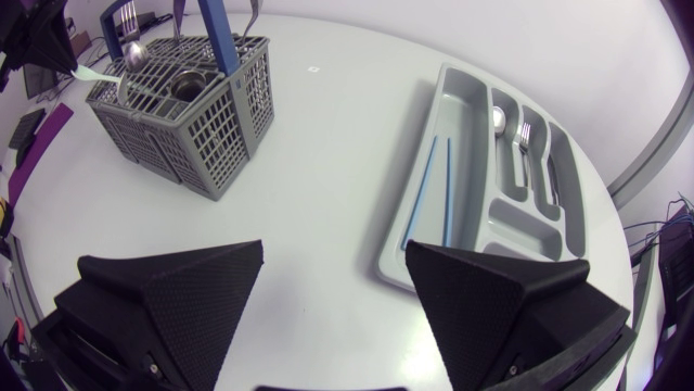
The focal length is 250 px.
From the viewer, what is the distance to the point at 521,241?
231 mm

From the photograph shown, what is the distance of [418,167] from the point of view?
236 mm

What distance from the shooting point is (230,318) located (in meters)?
0.07

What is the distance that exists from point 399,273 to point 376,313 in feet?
0.15

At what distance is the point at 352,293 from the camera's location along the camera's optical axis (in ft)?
0.68

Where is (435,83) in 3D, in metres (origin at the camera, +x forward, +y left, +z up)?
(0.415, -0.186, 0.189)

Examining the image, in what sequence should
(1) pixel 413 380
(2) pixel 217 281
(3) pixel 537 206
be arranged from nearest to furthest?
(2) pixel 217 281
(1) pixel 413 380
(3) pixel 537 206

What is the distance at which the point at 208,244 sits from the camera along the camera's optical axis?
0.722 feet

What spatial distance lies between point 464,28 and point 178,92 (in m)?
0.60

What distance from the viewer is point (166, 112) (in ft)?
0.51

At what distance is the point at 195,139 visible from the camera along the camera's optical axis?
178mm

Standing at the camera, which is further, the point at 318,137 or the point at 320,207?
the point at 318,137

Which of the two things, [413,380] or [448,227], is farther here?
[448,227]

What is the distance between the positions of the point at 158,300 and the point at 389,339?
0.669ft

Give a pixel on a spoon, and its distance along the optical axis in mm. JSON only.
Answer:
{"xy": [498, 117], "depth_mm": 336}

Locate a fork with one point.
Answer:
(523, 135)

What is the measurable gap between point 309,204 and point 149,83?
0.21 metres

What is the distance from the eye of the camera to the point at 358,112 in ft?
1.12

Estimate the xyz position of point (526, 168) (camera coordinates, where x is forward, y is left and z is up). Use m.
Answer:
(0.310, -0.304, 0.023)
